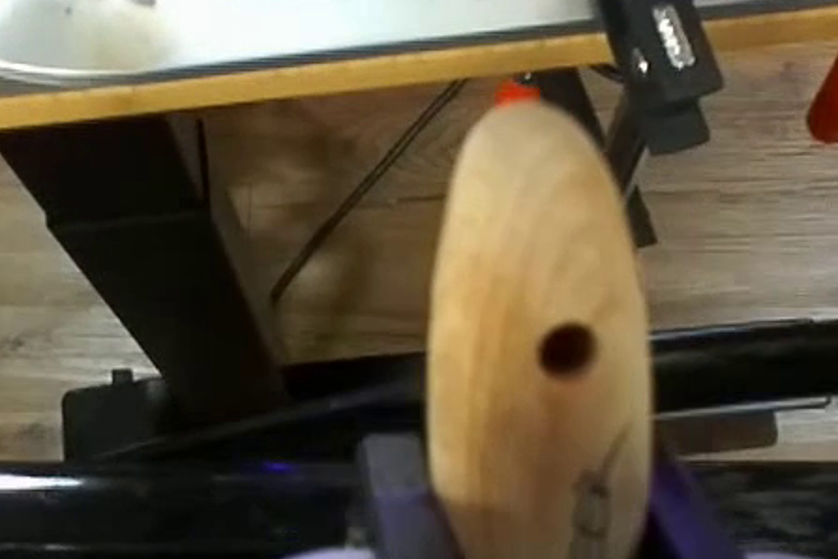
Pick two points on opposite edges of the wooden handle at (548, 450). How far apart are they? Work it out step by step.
Real size ≈ 2.3 cm
Opposite edges: (430, 450), (649, 450)
Size in pixels = 649 - 430 = 219 px
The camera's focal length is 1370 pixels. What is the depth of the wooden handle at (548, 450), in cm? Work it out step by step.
Depth = focal length * real size / size in pixels = 1370 * 2.3 / 219 = 14.4 cm
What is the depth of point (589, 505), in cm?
14.5
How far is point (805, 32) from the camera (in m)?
0.411
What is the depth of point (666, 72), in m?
0.353
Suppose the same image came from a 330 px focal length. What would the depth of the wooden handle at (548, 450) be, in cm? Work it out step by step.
Depth = focal length * real size / size in pixels = 330 * 2.3 / 219 = 3.5 cm
